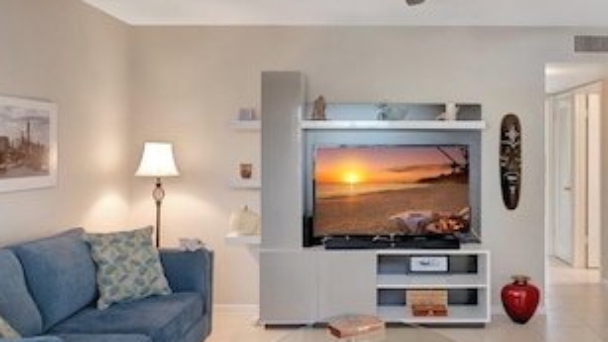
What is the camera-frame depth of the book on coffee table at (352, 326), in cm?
302.9
